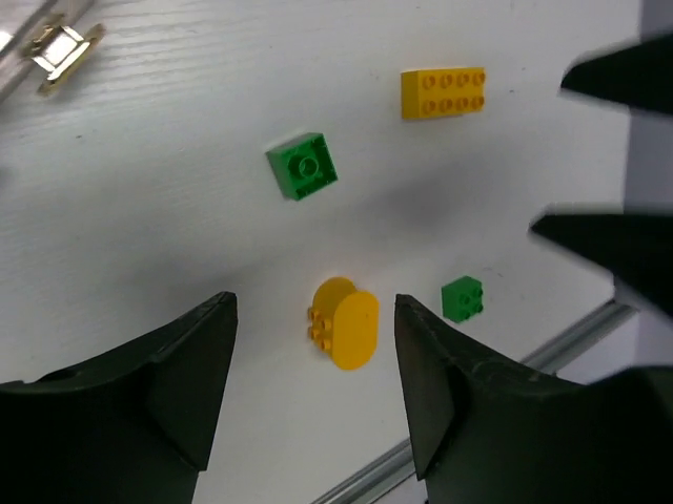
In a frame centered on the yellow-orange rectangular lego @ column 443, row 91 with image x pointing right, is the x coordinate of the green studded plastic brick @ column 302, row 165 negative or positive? negative
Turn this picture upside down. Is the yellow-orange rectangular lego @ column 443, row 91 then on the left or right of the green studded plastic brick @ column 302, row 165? left
